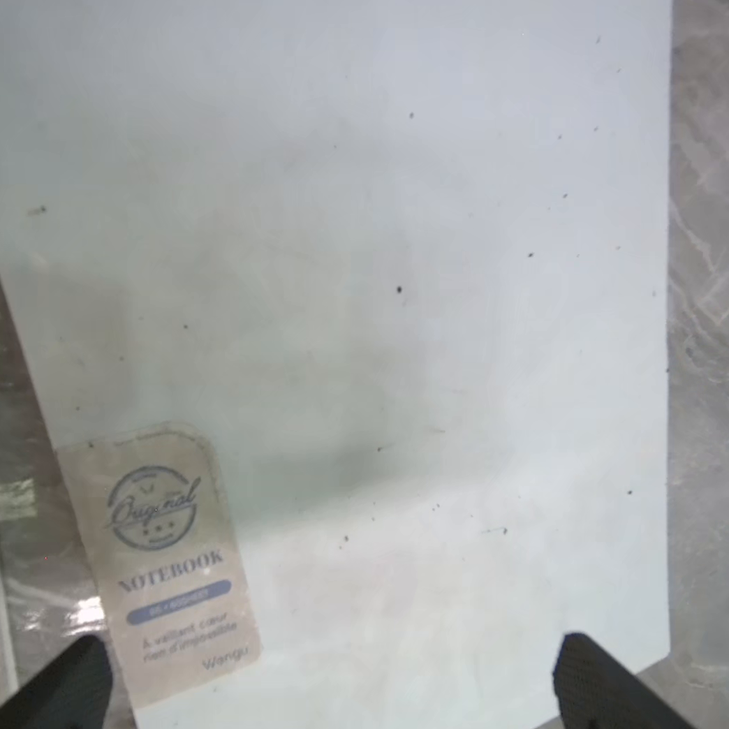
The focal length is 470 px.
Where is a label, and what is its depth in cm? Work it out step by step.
Position in the image: (143, 482)
Edges: (130, 435), (202, 683)
Size in the image = sqrt((202 - 130)^2 + (683 - 435)^2) = 258 px
Physical size: about 7.0 cm
Depth = focal length * physical size / size in the image = 470 * 7.0 / 258 = 12.8 cm
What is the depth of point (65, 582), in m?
0.117
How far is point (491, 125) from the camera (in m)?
0.130
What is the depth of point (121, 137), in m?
0.105
